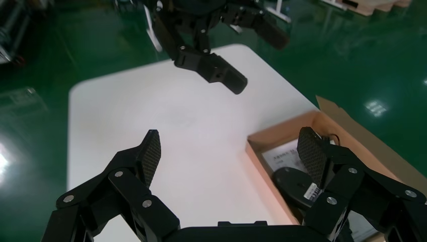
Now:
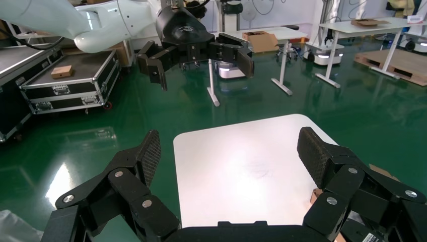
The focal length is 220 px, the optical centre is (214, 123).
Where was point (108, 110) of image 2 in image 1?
[20, 66]
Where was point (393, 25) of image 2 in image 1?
out of view
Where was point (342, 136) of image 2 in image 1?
[292, 74]
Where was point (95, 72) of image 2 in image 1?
out of view
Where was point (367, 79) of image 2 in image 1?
[317, 13]
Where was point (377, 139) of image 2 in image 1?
[325, 74]
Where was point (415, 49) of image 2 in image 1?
out of view
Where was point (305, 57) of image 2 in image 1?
out of view
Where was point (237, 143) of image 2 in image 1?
[159, 88]
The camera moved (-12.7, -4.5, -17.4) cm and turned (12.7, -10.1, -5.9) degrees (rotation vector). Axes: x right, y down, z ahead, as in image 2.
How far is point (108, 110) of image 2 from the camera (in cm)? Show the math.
In image 1: (20, 66)
Lens distortion: small
With the camera's turn undone = (20, 66) rotated by (-12.7, 10.1, 5.9) degrees = (89, 105)
Shift in x = 89 - 108 = -19 px
Pixels from centre = 89 - 214 = -125 px
Depth = (focal length * move right - pixels from centre * move ahead) / shift = (220 * (-12.7) - (-125) * (-17.4)) / (-19) = (-2794 - 2175) / (-19) = -4969 / (-19) = 261.5 cm
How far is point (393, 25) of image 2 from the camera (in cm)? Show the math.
In image 1: out of view, so can't triangulate
Estimated depth: about 263.3 cm
